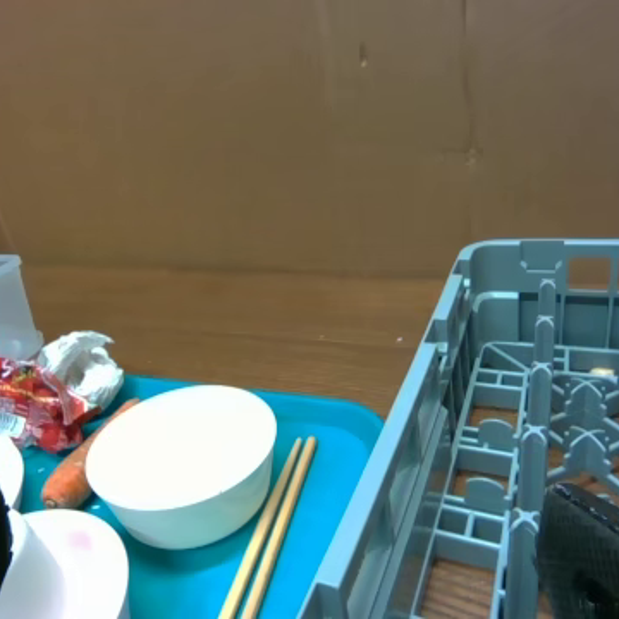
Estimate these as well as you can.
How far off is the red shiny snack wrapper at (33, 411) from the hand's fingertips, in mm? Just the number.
413
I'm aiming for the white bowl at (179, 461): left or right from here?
left
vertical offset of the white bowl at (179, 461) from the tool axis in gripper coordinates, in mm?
down: 159
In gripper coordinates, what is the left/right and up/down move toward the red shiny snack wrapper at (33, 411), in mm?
left: 197; down: 196
